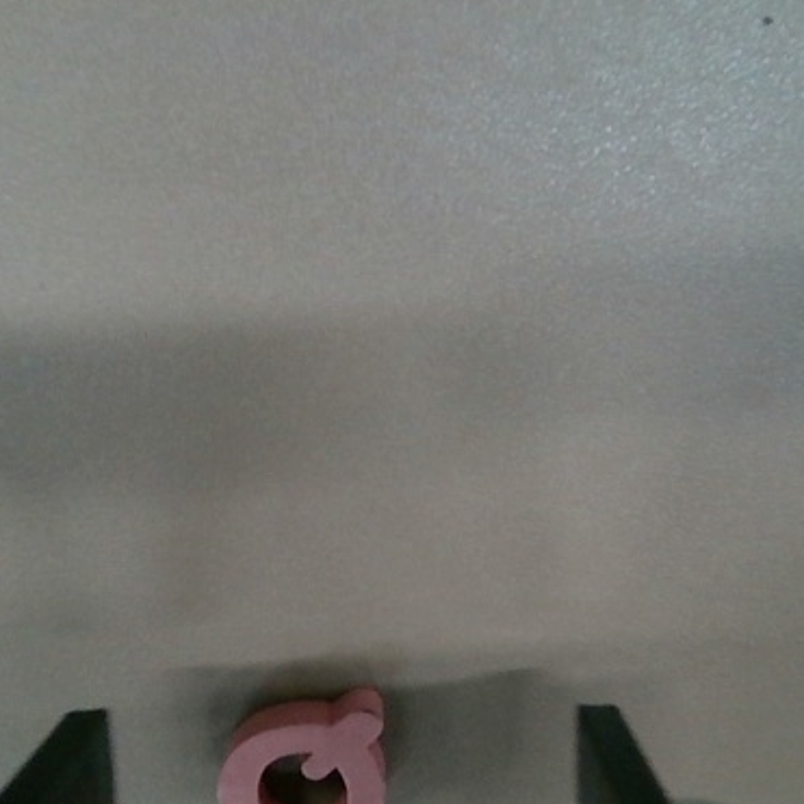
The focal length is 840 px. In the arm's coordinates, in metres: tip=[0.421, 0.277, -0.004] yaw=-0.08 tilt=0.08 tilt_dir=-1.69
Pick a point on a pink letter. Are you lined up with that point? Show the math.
Pink letter: at (304, 783)
Going straight down, the gripper lands at: (344, 726)
Gap right in the image ≈ -0.009 m
Gap up in the image ≈ -0.014 m
Image right, in the arm's axes = (cos(yaw), sin(yaw)) = (cos(-0.08), sin(-0.08)) = (0.997, -0.080)
Image up, in the arm's axes = (-sin(yaw), cos(yaw)) = (0.080, 0.997)
Move = gap right × image right + gap up × image up = -0.009 × (0.997, -0.080) + (-0.014) × (0.080, 0.997) = (-0.010, -0.013) m
Goal = tip + move = (0.421, 0.277) + (-0.010, -0.013) = (0.411, 0.264) m
Length of the move = √((-0.010)² + (-0.013)²) = 0.016 m
Lined up (within 0.02 m)? 0.016 < 0.02, so yes
